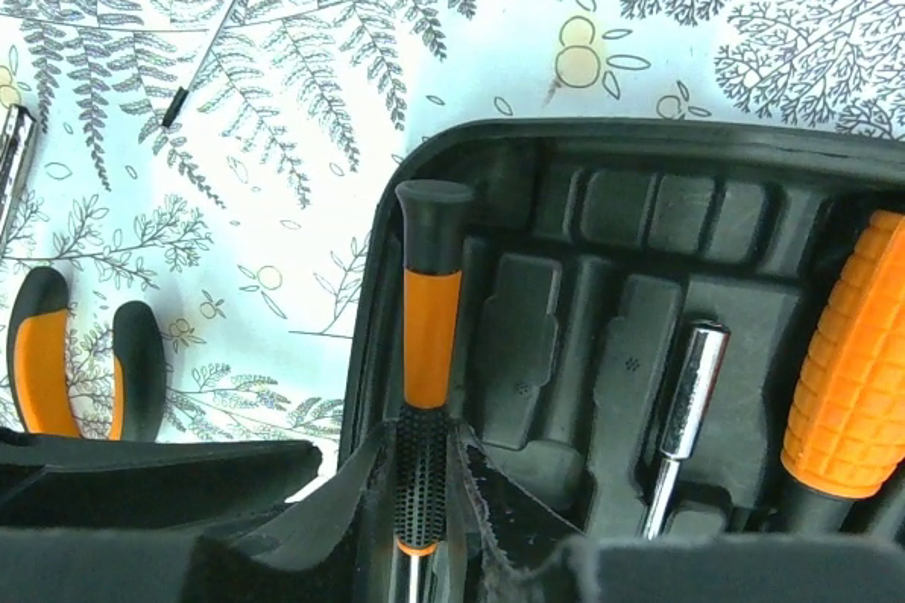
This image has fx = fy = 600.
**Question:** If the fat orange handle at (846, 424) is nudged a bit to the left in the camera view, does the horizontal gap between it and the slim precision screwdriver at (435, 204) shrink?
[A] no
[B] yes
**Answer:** B

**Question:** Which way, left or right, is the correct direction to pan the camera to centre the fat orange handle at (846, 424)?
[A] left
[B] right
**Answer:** B

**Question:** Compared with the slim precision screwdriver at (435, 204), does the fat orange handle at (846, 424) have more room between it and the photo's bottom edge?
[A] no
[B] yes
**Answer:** A

